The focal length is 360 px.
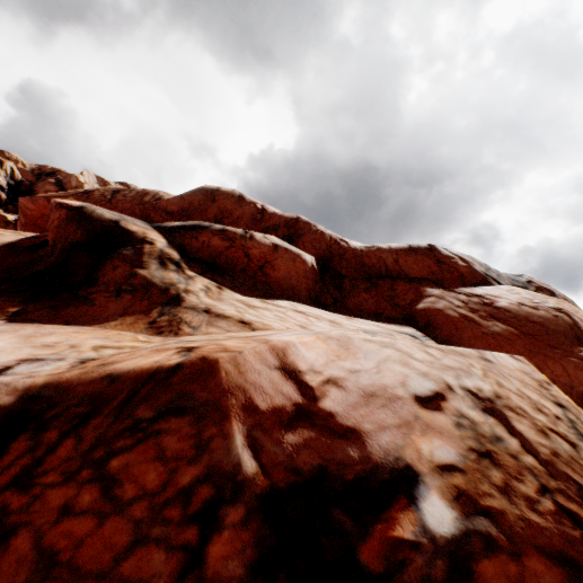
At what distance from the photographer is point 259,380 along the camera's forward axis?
439 centimetres

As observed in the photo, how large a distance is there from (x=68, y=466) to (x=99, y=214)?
1246 centimetres

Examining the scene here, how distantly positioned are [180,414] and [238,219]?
15916 mm

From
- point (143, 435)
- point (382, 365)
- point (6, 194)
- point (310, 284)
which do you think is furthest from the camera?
point (6, 194)

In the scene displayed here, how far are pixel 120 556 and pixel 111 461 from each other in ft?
2.90

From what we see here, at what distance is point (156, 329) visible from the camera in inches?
358

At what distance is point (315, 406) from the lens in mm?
4336

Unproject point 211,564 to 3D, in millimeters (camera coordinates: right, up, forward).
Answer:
(-620, -2114, 2836)

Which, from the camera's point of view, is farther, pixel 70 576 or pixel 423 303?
pixel 423 303

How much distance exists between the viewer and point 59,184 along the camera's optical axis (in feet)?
227

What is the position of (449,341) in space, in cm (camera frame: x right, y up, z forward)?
(630, -198, 1448)

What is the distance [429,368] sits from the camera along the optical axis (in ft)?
18.8

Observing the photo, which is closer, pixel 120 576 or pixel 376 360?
pixel 120 576

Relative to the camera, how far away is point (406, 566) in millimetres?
3047

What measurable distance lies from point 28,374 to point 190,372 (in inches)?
111

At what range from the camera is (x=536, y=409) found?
5471 mm

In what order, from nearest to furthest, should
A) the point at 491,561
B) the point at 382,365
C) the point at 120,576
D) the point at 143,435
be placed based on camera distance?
the point at 120,576
the point at 491,561
the point at 143,435
the point at 382,365

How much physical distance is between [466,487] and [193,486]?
268 cm

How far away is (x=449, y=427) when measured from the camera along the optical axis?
448 cm

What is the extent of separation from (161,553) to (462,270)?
1903 cm

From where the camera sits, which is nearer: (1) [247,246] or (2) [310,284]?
(1) [247,246]

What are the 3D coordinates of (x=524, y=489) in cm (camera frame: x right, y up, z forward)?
(243, -206, 382)

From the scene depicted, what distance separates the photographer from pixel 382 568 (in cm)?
304
